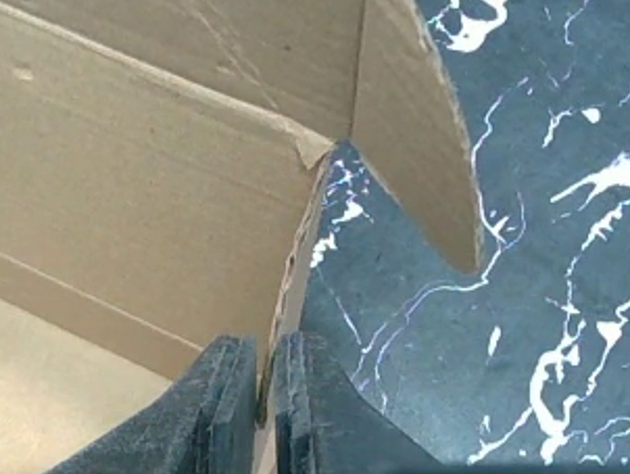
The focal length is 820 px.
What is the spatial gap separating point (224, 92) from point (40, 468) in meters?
0.168

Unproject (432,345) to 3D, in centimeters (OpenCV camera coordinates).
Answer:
(4.0, 3.7, 27.9)

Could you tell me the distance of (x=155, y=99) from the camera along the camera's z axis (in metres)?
0.168

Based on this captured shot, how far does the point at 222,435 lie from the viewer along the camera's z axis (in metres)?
0.100

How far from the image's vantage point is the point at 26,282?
258 millimetres

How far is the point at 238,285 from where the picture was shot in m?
0.200

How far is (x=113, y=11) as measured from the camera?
15.5 centimetres

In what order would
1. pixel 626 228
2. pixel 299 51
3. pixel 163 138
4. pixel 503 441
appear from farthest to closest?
pixel 626 228
pixel 503 441
pixel 163 138
pixel 299 51

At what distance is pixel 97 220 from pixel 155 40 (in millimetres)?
69

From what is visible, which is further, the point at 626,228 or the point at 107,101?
the point at 626,228

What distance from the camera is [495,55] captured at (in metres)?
0.318

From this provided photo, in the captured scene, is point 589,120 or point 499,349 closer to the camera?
point 499,349

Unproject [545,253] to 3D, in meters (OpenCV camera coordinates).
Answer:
(0.081, 0.006, 0.289)

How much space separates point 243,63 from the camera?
149mm

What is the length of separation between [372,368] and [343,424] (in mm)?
185

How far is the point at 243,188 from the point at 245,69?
0.102ft

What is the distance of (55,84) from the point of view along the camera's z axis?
18.0 centimetres

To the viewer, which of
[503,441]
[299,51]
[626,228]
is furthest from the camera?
[626,228]

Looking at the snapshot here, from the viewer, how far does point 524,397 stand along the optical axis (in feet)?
0.892

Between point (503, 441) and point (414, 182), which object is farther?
point (503, 441)

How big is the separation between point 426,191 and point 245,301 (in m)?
0.075

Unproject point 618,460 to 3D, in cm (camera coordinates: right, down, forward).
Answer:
(9.8, 7.2, 26.4)

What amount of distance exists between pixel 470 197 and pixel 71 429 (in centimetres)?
18.6
